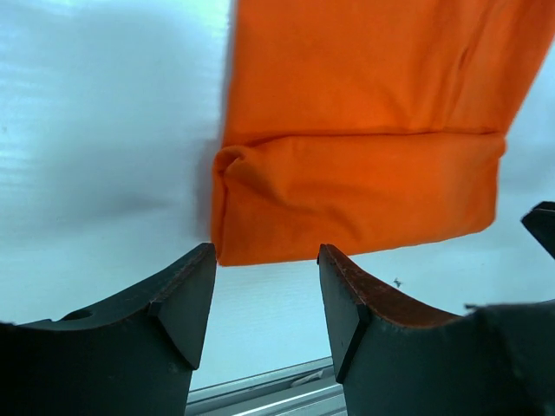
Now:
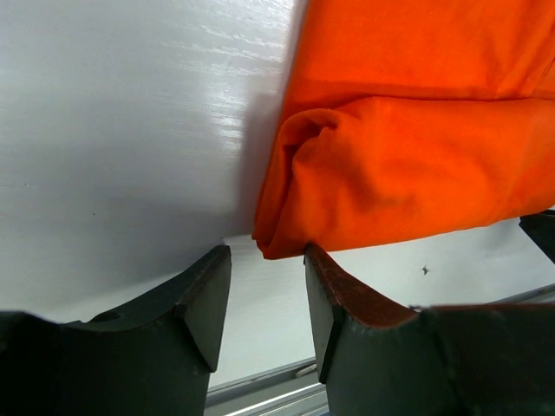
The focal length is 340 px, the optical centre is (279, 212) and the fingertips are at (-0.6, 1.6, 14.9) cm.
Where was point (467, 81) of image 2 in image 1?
[378, 123]
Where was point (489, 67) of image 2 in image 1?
[396, 113]
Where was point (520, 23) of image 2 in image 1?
[414, 82]
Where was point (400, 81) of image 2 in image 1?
[316, 128]
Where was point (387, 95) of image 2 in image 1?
[300, 135]
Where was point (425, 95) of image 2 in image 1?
[337, 134]
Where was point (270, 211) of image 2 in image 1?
[216, 223]
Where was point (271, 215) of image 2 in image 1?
[217, 227]
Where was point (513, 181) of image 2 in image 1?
[439, 201]
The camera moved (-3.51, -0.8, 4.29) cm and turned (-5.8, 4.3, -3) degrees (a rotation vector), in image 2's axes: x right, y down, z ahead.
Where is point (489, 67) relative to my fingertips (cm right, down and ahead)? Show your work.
Same point in image 1: (396, 113)
Lens distortion: small
Without the rotation = (396, 113) rotated by (5.8, -4.3, 3) degrees = (378, 83)
Parallax in x = 378 - 489 = -111 px
Pixels from centre = 378 - 279 = 99 px
Depth = (focal length * move right - pixels from centre * move ahead) / parallax = (340 * (-3.51) - 99 * 4.29) / (-111) = (-1193.4 - 424.71) / (-111) = -1618.11 / (-111) = 14.6 cm
Right of the camera = (x - centre x) * depth / focal length = (489 - 279) * 14.6 / 340 = 9.0 cm
Down from the camera = (y - centre y) * depth / focal length = (67 - 212) * 14.6 / 340 = -6.2 cm
From the fingertips = (right, down, depth) - fingertips = (9.0, -6.2, 14.6) - (-0.6, 1.6, 14.9) = (9.6, -7.8, -0.3) cm
Between the fingers? no
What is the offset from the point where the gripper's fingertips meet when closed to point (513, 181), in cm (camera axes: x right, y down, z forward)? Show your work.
Same point in image 1: (439, 201)
Lens distortion: small
Without the rotation = (439, 201) rotated by (5.8, -4.3, 3) degrees = (411, 175)
Parallax in x = 411 - 513 = -102 px
Pixels from centre = 411 - 279 = 132 px
Depth = (focal length * move right - pixels from centre * move ahead) / parallax = (340 * (-3.51) - 132 * 4.29) / (-102) = (-1193.4 - 566.28) / (-102) = -1759.68 / (-102) = 17.3 cm
Right of the camera = (x - centre x) * depth / focal length = (513 - 279) * 17.3 / 340 = 11.9 cm
Down from the camera = (y - centre y) * depth / focal length = (181 - 212) * 17.3 / 340 = -1.6 cm
From the fingertips = (right, down, depth) - fingertips = (11.9, -1.6, 17.3) - (-0.6, 1.6, 14.9) = (12.5, -3.2, 2.4) cm
Between the fingers? no
